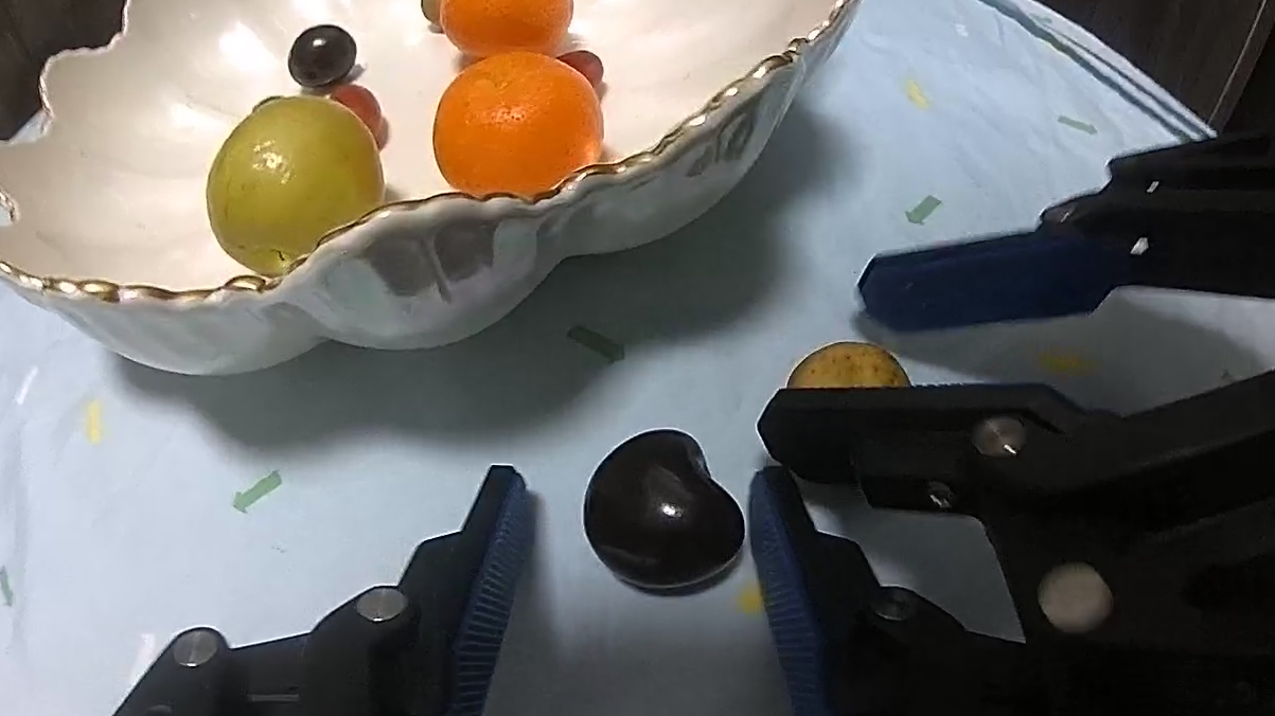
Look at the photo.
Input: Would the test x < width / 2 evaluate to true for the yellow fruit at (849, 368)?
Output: no
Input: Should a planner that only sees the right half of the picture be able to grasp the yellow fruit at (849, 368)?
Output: yes
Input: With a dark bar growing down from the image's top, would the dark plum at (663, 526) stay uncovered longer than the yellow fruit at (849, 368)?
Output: yes
